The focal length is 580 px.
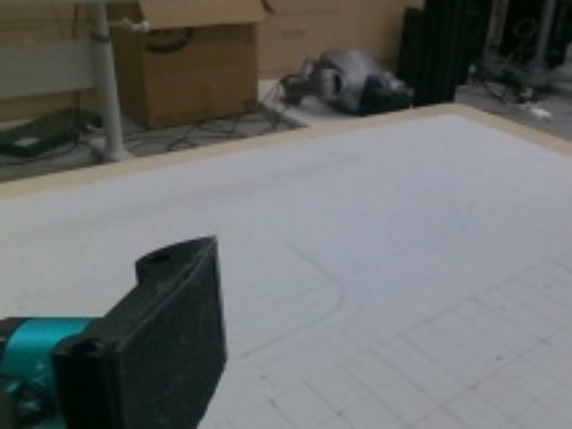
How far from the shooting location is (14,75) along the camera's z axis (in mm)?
1850

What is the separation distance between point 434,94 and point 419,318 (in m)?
1.249

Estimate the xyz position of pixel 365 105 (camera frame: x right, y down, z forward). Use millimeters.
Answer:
(363, -487, 2589)

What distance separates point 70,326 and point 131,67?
99.08 inches

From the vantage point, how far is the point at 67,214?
1.335ft

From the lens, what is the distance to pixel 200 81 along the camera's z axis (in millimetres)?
2538

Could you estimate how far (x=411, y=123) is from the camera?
606mm

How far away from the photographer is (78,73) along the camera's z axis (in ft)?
6.419

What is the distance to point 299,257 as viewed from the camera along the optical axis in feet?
1.184

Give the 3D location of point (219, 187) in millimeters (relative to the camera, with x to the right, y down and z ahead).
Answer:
(-48, -19, 449)

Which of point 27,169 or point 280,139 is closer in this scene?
point 280,139

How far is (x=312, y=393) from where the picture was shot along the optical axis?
256mm

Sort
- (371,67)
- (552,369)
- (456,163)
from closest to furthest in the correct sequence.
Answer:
(552,369)
(456,163)
(371,67)

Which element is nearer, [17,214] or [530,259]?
[530,259]

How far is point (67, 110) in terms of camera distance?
2.376 meters

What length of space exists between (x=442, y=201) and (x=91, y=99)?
2156mm

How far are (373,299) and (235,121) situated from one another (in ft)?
7.788

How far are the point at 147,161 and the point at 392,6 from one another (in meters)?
3.162

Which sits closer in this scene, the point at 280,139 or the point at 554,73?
the point at 280,139

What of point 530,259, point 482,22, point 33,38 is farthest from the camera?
point 482,22

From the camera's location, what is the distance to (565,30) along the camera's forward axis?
3635 mm

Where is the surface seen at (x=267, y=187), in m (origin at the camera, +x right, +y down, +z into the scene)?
(-0.012, -0.020, 0.451)

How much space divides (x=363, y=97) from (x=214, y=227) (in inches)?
90.59
